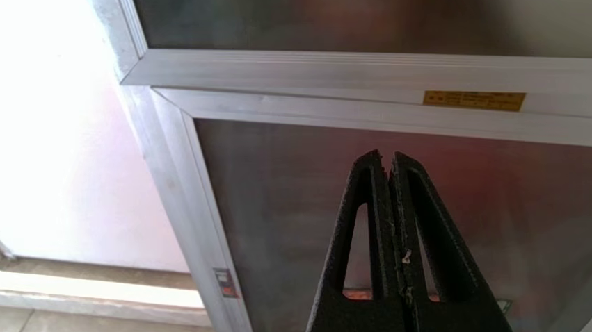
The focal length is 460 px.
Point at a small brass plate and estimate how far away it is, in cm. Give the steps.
Location: (474, 101)
Edge pixels: (423, 99), (523, 102)
Size in the image = √((523 − 423)² + (102 − 99)²) = 100 px
True size ≈ 8.9 cm
Distance = focal length × true size / size in the image = 460 × 8.9 / 100 = 40.9 cm
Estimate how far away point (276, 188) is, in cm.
52.7
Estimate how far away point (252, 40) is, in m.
0.389
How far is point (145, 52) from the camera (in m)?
0.412
